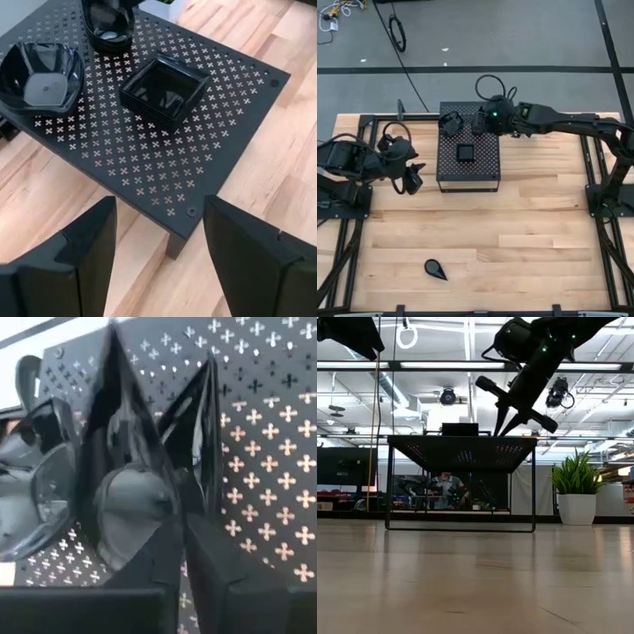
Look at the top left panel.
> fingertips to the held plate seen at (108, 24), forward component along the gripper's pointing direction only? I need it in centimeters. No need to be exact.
Ignoring sideways offset, the held plate seen at (108, 24) is ahead of the fingertips along the approach axis by 25 cm.
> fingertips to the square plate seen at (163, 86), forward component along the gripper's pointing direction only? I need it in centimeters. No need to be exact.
Ignoring sideways offset, the square plate seen at (163, 86) is ahead of the fingertips along the approach axis by 18 cm.
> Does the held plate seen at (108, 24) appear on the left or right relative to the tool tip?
Relative to my fingers, the held plate seen at (108, 24) is on my left.
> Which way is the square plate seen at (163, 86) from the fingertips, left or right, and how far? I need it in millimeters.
The lateral shift required before the jaws line up with the square plate seen at (163, 86) is 15 mm to the right.
